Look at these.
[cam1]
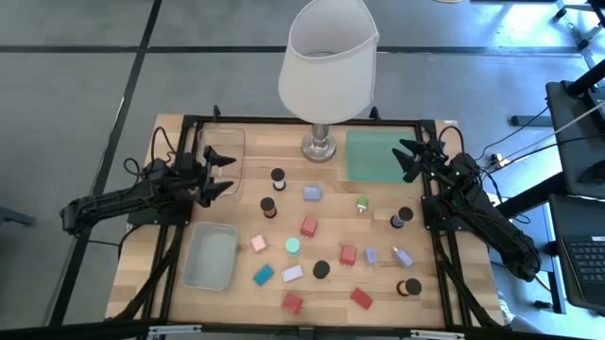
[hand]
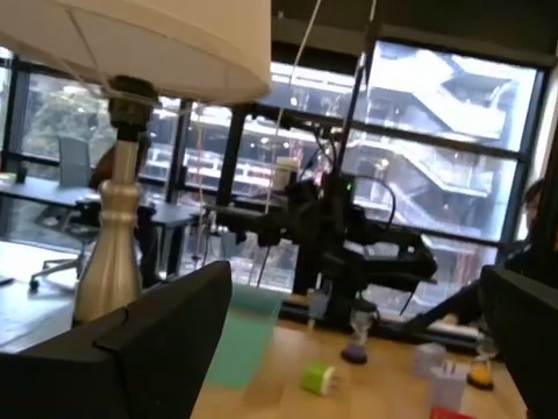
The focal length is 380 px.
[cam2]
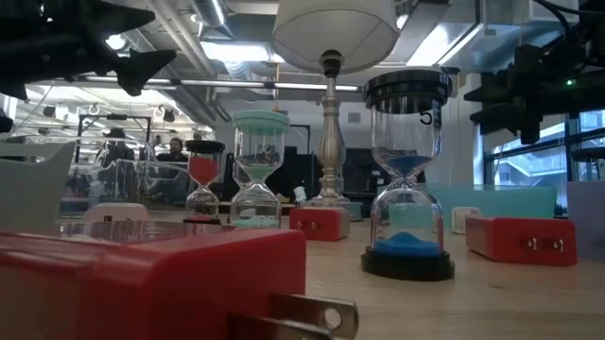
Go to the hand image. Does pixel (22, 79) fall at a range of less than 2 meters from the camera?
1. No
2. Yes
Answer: 1. No
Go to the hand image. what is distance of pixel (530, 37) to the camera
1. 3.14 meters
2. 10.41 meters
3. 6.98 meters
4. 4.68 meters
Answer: 1. 3.14 meters
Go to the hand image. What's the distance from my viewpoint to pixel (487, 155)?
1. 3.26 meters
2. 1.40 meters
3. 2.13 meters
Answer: 1. 3.26 meters
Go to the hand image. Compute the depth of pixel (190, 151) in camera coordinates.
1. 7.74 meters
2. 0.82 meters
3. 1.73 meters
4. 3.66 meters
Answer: 4. 3.66 meters
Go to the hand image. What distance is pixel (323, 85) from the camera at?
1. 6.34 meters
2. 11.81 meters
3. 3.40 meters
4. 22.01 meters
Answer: 3. 3.40 meters
